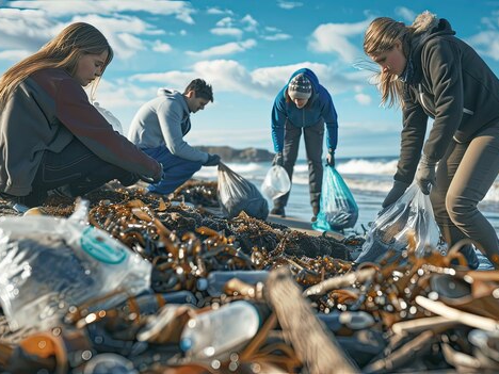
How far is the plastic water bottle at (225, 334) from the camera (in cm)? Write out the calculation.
Edge pixels: (179, 346), (261, 316)
Physical size ≈ 24.9 cm
Size in the image = √((261 − 179)² + (346 − 316)²) = 87 px
Focal length ≈ 550 px
Depth = focal length × physical size ÷ size in the image = 550 × 24.9 ÷ 87 = 157.4 cm
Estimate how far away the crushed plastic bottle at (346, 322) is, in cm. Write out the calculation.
Edge pixels: (322, 321), (374, 318)
Physical size ≈ 16.8 cm
Size in the image = √((374 − 322)² + (321 − 318)²) = 52 px
Depth = focal length × physical size ÷ size in the image = 550 × 16.8 ÷ 52 = 177.7 cm
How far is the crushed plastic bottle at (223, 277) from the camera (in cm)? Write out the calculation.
Edge pixels: (199, 290), (263, 270)
Physical size ≈ 25.4 cm
Size in the image = √((263 − 199)² + (290 − 270)²) = 67 px
Depth = focal length × physical size ÷ size in the image = 550 × 25.4 ÷ 67 = 208.5 cm
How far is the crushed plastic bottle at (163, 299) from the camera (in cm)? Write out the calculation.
Edge pixels: (124, 309), (193, 294)
Physical size ≈ 24.5 cm
Size in the image = √((193 − 124)² + (309 − 294)²) = 71 px
Depth = focal length × physical size ÷ size in the image = 550 × 24.5 ÷ 71 = 189.8 cm
